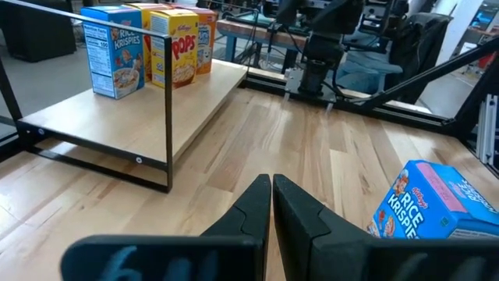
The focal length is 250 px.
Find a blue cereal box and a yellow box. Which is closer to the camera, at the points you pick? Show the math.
Blue cereal box: pixel (433, 208), depth ~ 18.3 cm
Yellow box: pixel (175, 23), depth ~ 39.4 cm
Comparison: 18.3 < 39.4
Closer to the camera: blue cereal box
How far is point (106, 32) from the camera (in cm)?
33.0
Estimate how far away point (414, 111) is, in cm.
64.2
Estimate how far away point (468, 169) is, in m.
0.47
